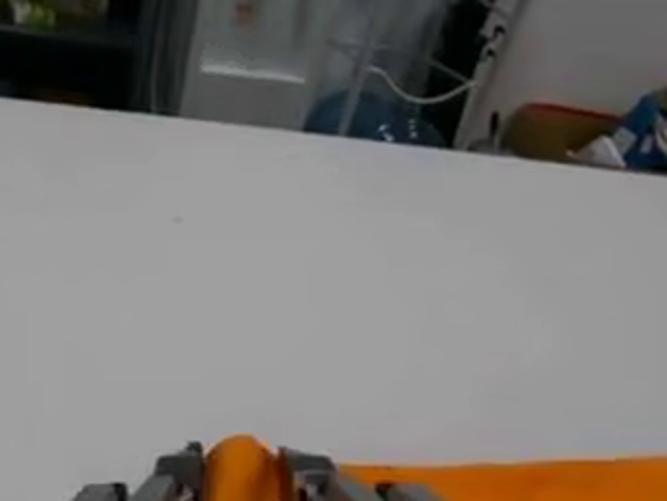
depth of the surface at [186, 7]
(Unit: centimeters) 146.0
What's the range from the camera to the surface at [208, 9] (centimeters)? 142.4
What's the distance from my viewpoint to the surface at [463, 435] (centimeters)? 27.5
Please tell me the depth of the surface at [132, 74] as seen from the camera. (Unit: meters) 1.668
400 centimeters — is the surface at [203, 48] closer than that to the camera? yes
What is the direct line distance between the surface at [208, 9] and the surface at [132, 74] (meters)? 0.339
